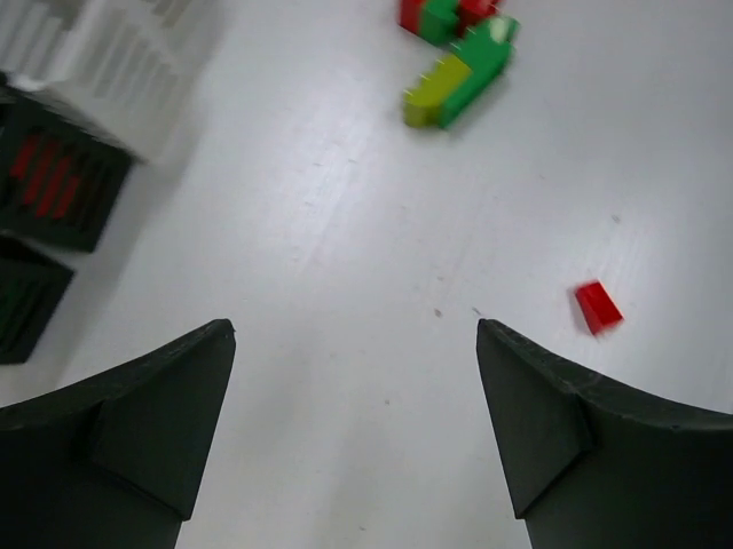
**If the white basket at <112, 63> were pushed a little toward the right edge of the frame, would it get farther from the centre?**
no

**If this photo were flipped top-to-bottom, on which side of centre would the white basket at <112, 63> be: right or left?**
left

